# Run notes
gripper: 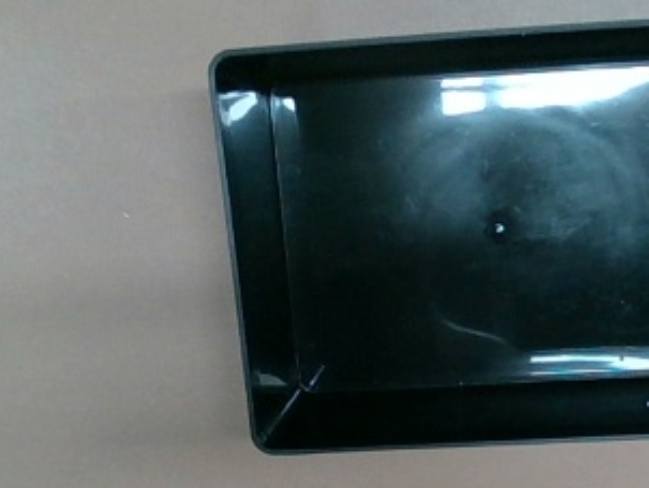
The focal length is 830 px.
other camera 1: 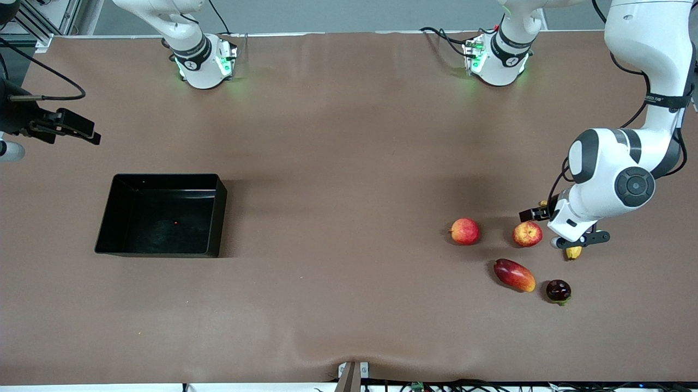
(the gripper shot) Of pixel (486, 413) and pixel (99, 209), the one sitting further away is pixel (99, 209).
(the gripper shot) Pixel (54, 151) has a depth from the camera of twenty-five inches.
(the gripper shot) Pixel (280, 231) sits twenty-four inches from the camera.
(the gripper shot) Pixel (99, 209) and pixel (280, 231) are five inches apart.
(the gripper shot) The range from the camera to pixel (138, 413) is twenty-five inches.
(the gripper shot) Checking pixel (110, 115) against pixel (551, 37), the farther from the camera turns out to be pixel (110, 115).
